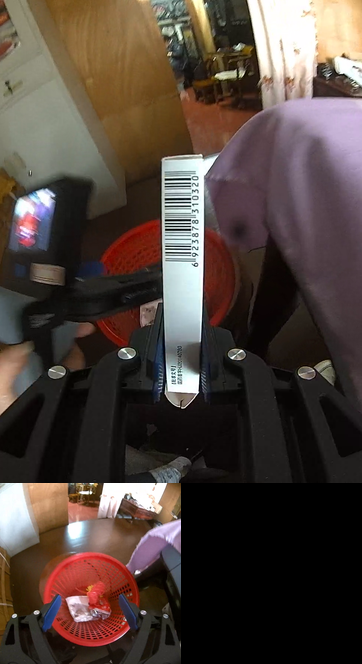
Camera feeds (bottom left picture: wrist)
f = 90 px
In terms of distance to the camera, which is greater: the surface at column 24, row 585 or the dark counter at column 90, row 538?
dark counter at column 90, row 538
Is the gap between the camera and the red basket at column 64, row 572 smaller than 40 cm?
Yes
what is the distance from camera to the surface at column 33, row 571 minus the distance to the surface at column 81, row 585
Give it in cm.
44
